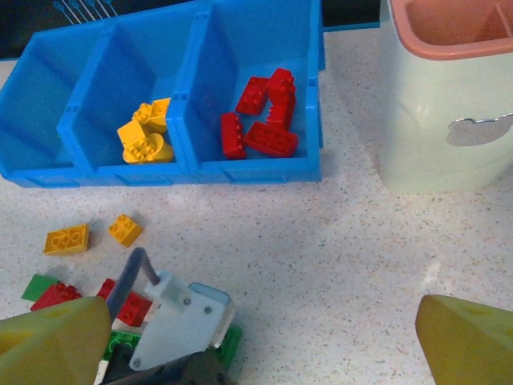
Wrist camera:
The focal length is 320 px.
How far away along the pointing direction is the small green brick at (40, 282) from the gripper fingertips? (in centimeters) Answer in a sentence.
Counting only the direction the gripper points, the small green brick at (40, 282) is ahead of the jaw tips by 23.8 centimeters.
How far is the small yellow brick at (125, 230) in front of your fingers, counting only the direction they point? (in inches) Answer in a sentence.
For the fingertips to be even with the small yellow brick at (125, 230), the arm must advance 10.9 inches.
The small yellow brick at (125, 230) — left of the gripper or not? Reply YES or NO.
YES.
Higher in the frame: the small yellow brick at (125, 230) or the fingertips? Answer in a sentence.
In the frame, the small yellow brick at (125, 230) appears higher than the fingertips.
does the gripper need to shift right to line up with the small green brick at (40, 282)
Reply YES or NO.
NO.
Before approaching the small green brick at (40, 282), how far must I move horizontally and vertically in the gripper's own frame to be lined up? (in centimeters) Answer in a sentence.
To line the gripper up with the small green brick at (40, 282) in its own frame, it should move 28.1 centimeters left and 20.3 centimeters down.
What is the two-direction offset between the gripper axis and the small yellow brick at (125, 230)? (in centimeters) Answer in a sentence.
To line the gripper up with the small yellow brick at (125, 230) in its own frame, it should move 17.5 centimeters left and 14.9 centimeters down.
